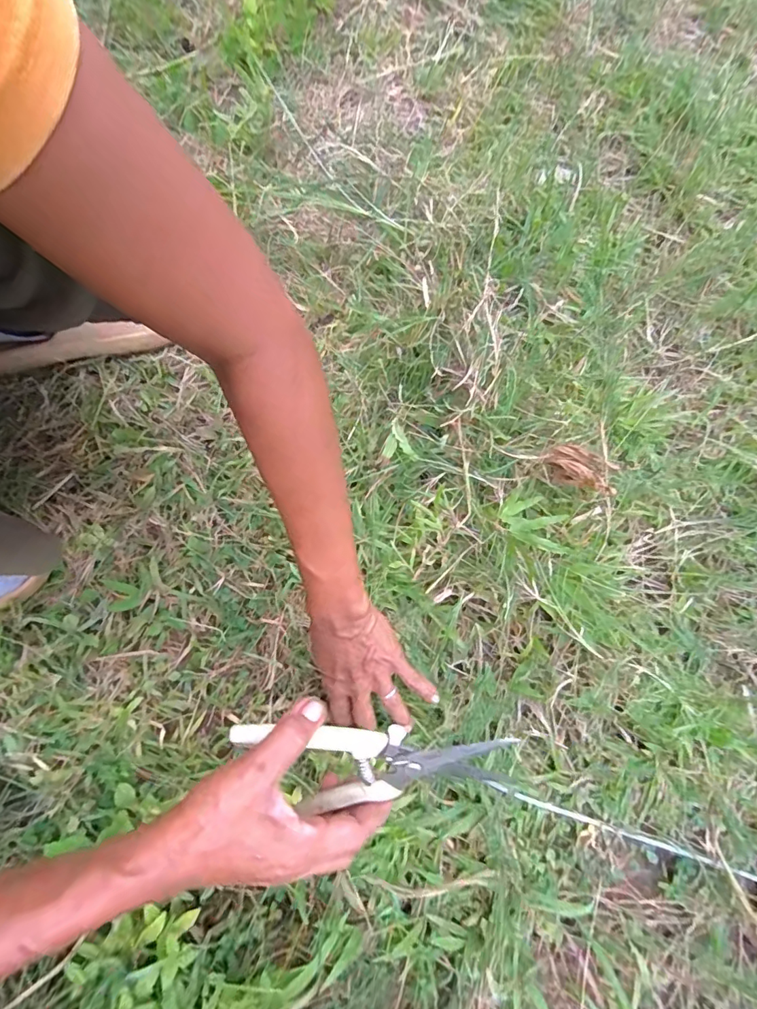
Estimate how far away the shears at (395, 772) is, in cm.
32.1
